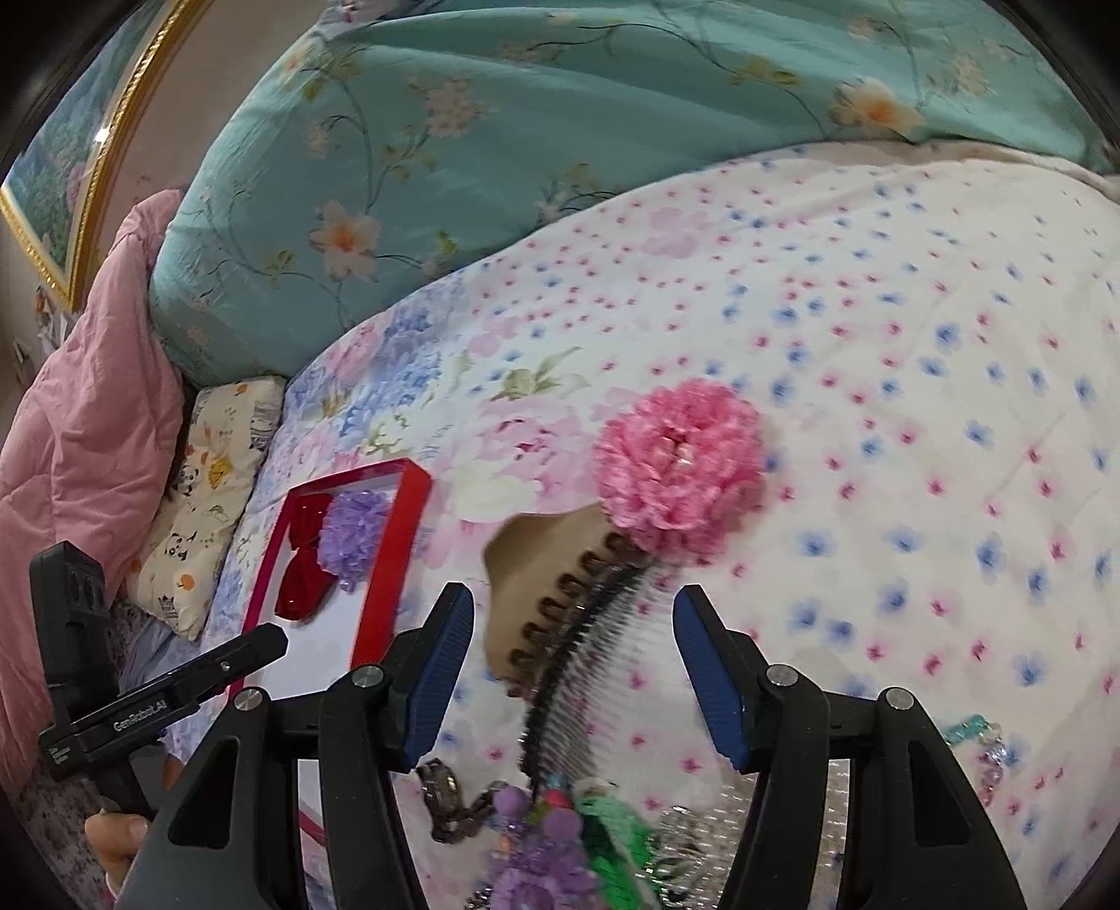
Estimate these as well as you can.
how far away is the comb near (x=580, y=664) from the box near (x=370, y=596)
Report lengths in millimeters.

144 mm.

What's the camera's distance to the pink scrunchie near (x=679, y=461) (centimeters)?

18.9 cm.

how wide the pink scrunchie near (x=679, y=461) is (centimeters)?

8.2 cm.

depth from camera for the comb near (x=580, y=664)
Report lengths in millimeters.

195 mm.

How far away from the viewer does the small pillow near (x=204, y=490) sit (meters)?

0.532 m.

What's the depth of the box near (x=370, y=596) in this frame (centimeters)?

25.0 cm.

